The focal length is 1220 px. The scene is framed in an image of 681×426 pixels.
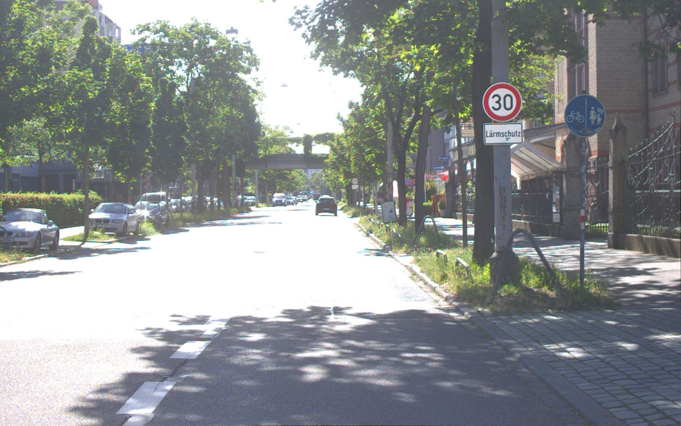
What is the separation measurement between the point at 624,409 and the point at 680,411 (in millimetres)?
393

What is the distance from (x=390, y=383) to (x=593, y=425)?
2.20 m

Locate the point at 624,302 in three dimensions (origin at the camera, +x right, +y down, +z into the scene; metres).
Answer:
(3.79, 1.23, 16.07)

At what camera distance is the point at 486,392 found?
31.5 feet

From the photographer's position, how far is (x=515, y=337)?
1318 cm

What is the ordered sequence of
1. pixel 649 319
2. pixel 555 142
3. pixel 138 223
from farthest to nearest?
pixel 555 142
pixel 138 223
pixel 649 319

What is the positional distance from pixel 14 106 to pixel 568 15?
1901cm

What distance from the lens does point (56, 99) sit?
33239 millimetres

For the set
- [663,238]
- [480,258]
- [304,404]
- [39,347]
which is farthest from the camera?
[663,238]

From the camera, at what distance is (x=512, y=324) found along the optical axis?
47.3 feet

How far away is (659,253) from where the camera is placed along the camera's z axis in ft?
82.6

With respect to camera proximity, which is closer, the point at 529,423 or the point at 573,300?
the point at 529,423

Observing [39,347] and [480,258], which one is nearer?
[39,347]

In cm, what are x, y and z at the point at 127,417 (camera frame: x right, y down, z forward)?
(-151, 149, 872)

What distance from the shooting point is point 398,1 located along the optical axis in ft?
66.0

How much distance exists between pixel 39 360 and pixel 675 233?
16.3 metres

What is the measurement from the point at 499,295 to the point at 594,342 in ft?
15.8

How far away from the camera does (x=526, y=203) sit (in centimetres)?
4402

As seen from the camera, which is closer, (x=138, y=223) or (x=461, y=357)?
(x=461, y=357)

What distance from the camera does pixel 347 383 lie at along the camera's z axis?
10051 mm

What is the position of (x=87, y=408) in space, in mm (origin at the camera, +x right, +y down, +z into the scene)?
(-1848, 1455, 8944)

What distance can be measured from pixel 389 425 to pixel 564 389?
6.39ft

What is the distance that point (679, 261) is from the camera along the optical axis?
22484mm
